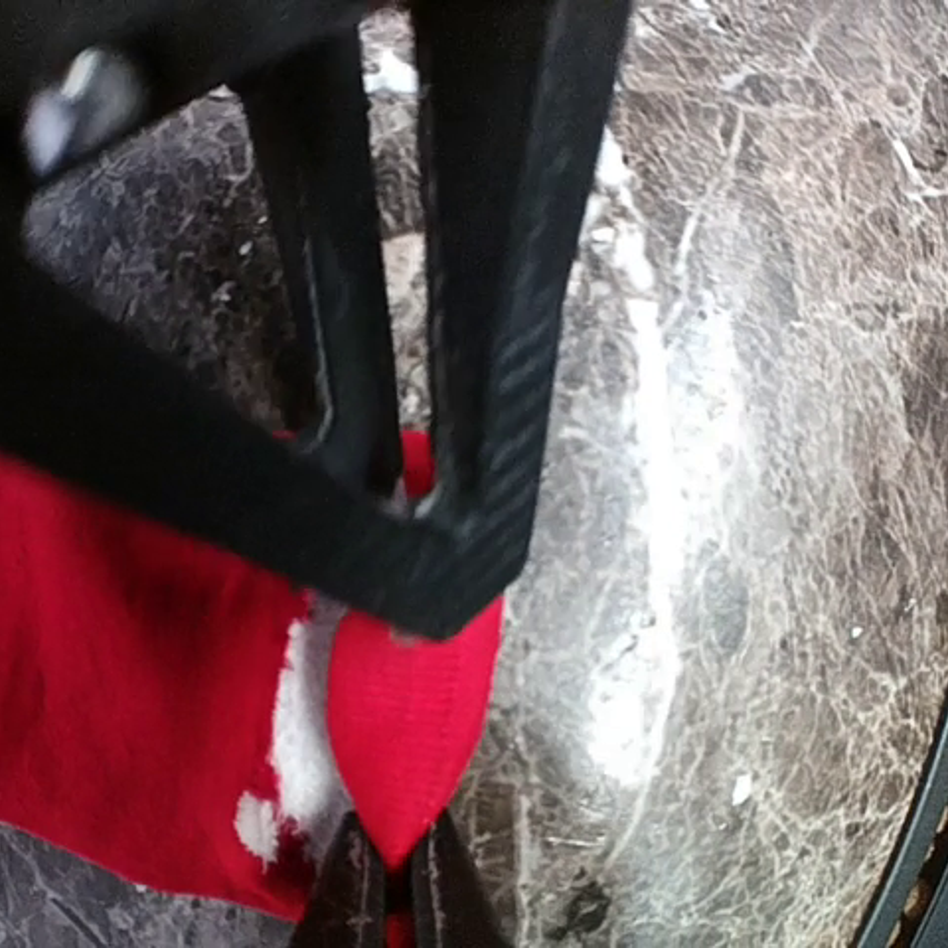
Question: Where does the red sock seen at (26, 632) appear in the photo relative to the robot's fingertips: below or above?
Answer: above

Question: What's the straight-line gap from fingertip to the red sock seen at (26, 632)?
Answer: approx. 2.7 in

